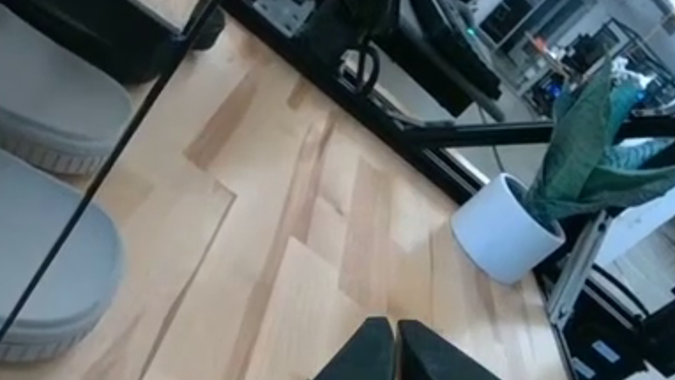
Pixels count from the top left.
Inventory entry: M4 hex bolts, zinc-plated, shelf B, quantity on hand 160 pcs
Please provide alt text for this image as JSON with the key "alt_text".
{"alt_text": "A tilted view of a light wooden surface with a green plant in a white pot at the right, rounded grey objects at the left and a cluttered room beyond a black frame."}

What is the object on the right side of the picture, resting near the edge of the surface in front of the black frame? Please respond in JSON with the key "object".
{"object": "potted plant"}

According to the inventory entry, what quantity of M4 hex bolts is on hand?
160 pcs

Does the camera see pixel (x=156, y=135) at a greater distance than pixel (x=575, y=6)?
no

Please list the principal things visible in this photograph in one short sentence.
The photograph shows a wooden surface, a green-leaved plant in a white pot, two rounded grey objects, a black frame, cables and dark gripper fingers.

what depth is the white pot at (x=506, y=223) at
Answer in a sentence.
That's 55.2 centimetres.

